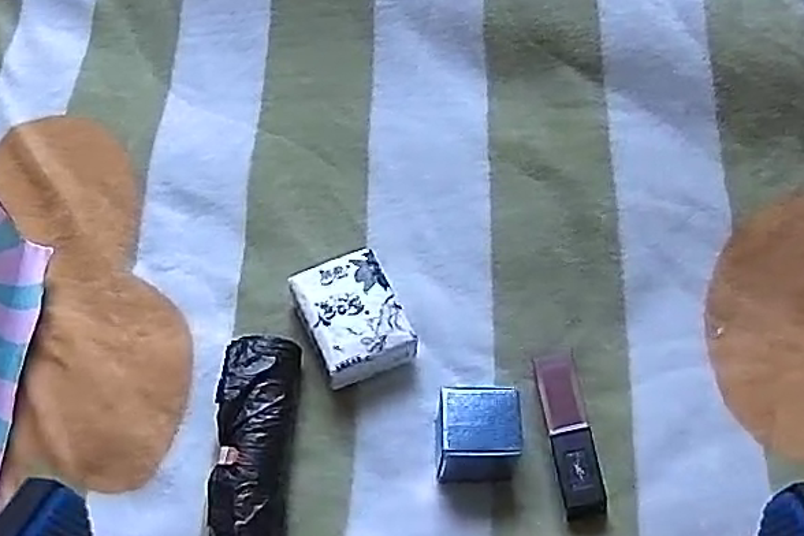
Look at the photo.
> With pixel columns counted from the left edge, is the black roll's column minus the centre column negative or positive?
negative
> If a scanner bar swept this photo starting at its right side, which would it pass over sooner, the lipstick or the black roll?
the lipstick
